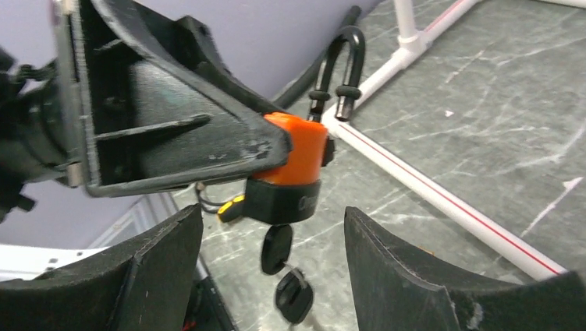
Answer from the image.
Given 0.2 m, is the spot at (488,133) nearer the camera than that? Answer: no
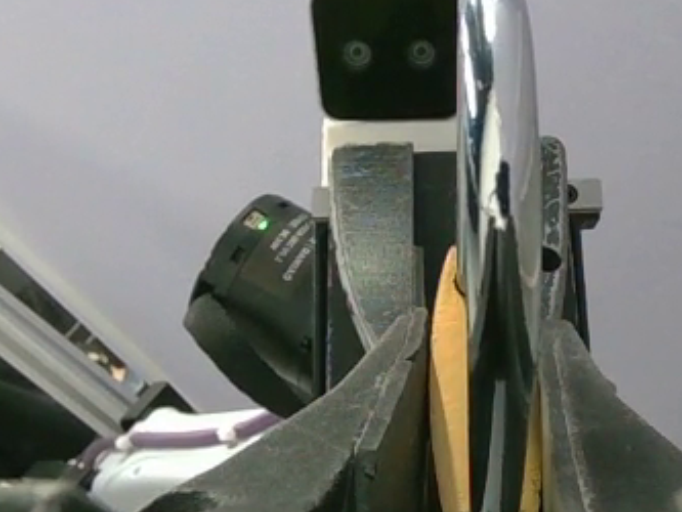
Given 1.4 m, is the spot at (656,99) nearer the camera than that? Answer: yes
